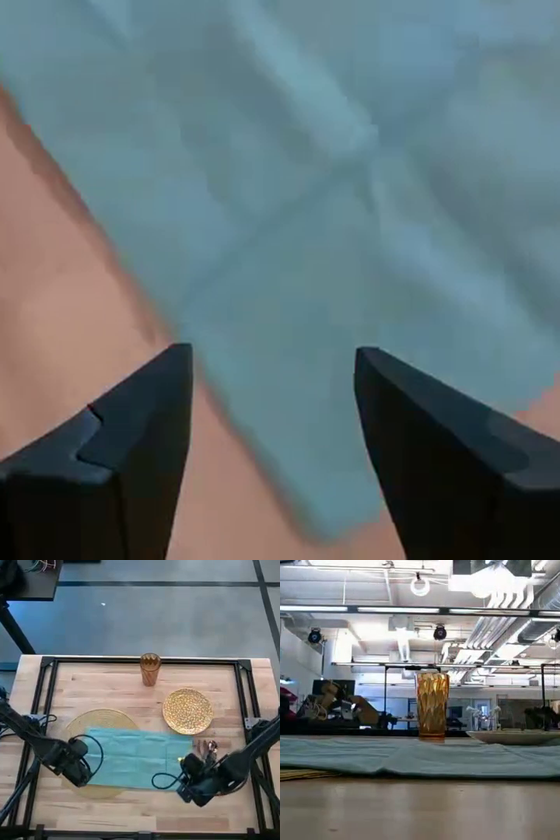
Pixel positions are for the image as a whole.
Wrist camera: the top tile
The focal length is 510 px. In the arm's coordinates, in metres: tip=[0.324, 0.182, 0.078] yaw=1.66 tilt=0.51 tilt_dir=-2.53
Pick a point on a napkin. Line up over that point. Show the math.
Napkin: pixel (356, 171)
Where the gripper would land: (320, 347)
Error right in the picture: about 0.015 m
Error up in the picture: about 0.070 m
Picture right, in the arm's axes = (cos(yaw), sin(yaw)) = (cos(1.66), sin(1.66)) = (-0.089, 0.996)
Picture up, in the arm's axes = (-sin(yaw), cos(yaw)) = (-0.996, -0.089)
Move = error right * picture right + error up * picture up = 0.015 * (-0.089, 0.996) + 0.070 * (-0.996, -0.089) = (-0.071, 0.009) m
New position = tip + move = (0.324, 0.182) + (-0.071, 0.009) = (0.253, 0.191) m
Length of the move = sqrt((-0.071)^2 + 0.009^2) = 0.072 m
Lined up before the move (within 0.02 m)? 0.072 >= 0.02, so no
